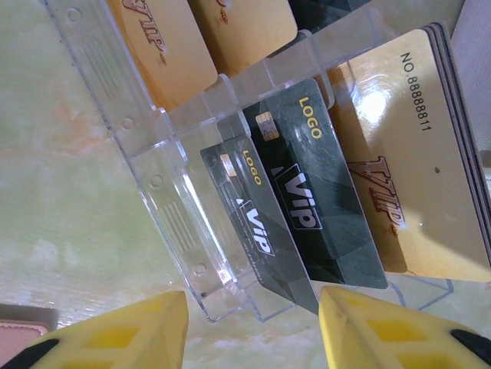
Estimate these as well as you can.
> Which way must the camera pan, right or left, for the tan card at x=159, y=30 to arrive at the middle of the frame? Return JSON.
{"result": "left"}
> Cropping in from just one edge, from which edge, top or bottom, would the tan card at x=159, y=30 survive longer than the black VIP credit card at x=232, y=161? Return JSON.
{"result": "bottom"}
